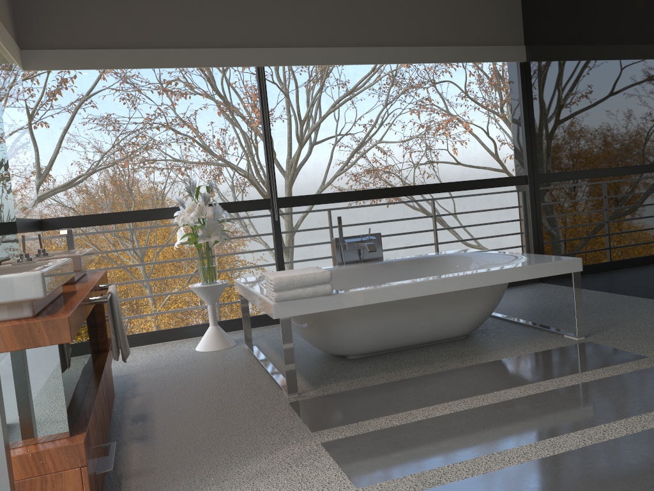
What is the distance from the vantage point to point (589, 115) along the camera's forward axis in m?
4.84

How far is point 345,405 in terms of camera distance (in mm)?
2750

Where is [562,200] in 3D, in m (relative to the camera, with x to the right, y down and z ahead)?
(2.19, -0.37, 5.26)

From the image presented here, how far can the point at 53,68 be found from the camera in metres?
4.25

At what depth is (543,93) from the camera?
17.5 ft

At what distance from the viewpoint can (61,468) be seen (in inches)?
69.8

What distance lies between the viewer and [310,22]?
4.86 m

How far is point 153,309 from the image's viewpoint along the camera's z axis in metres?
36.3

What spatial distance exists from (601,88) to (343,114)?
2.95 metres

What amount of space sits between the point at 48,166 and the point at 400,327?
14.6m

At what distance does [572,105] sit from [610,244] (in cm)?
126

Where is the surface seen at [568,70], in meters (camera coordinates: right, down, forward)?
(2.14, -1.49, 5.01)

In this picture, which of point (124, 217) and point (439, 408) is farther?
point (124, 217)

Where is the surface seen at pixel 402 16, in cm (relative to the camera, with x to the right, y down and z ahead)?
(68, -201, 512)

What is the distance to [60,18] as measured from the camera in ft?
14.0

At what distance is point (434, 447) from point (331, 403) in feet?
2.36

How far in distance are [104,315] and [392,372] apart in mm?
1615

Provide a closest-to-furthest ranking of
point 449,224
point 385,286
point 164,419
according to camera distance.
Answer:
point 164,419 < point 385,286 < point 449,224

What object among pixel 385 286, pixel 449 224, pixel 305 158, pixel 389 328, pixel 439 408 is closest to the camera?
pixel 439 408

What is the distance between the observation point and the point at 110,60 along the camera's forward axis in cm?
437

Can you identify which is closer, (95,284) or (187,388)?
(95,284)

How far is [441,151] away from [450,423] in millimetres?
5083

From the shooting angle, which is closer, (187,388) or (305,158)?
(187,388)
